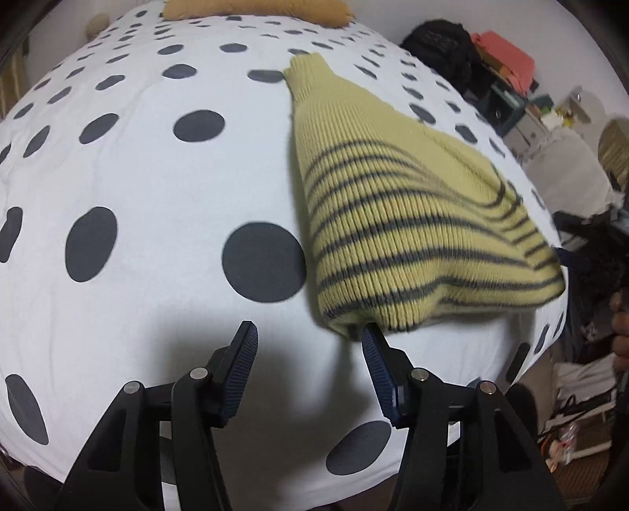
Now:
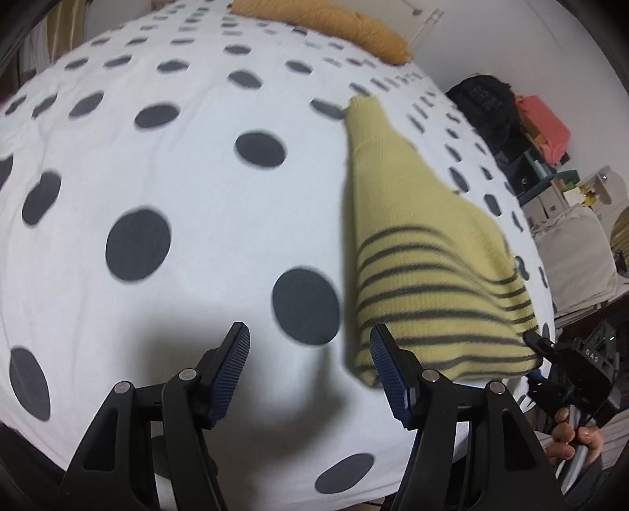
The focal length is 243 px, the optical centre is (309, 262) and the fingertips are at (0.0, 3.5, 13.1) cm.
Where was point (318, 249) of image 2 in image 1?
[266, 201]
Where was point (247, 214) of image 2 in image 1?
[189, 186]
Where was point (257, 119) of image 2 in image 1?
[193, 102]
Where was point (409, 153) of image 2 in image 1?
[358, 91]
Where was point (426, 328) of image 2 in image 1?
[398, 246]
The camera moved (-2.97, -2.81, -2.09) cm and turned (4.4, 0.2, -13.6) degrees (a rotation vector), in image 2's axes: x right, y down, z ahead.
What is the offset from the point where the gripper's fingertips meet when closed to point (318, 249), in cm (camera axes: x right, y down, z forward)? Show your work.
Same point in image 1: (266, 201)
Lens distortion: small
With the camera's turn undone = (266, 201) rotated by (-4.4, -0.2, 13.6) degrees = (279, 212)
Shift in x = 279 - 318 = -39 px
Pixels from centre = 279 - 309 = -30 px
Depth = (focal length · move right - pixels from centre · move ahead) / shift = (243 · (-2.97) - (-30) · (-2.09)) / (-39) = (-721.71 - 62.7) / (-39) = -784.41 / (-39) = 20.1 cm
Right of the camera = (x - centre x) · depth / focal length = (318 - 309) · 20.1 / 243 = 0.7 cm
Down from the camera = (y - centre y) · depth / focal length = (249 - 262) · 20.1 / 243 = -1.1 cm
From the fingertips = (right, down, depth) - fingertips = (0.7, -1.1, 20.1) - (0.0, 3.5, 13.1) = (0.7, -4.6, 7.0) cm
Is that point where the fingertips would close? no
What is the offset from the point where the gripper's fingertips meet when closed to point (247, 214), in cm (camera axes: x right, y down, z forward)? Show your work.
Same point in image 1: (189, 186)
Lens distortion: too large to triangulate
Estimated depth ≈ 19.4 cm
Right of the camera ≈ -5.1 cm
Down from the camera ≈ -4.1 cm
From the fingertips = (right, down, depth) - fingertips = (-5.1, -4.1, 19.4) - (0.0, 3.5, 13.1) = (-5.1, -7.6, 6.3) cm
Is that point where the fingertips would close? no
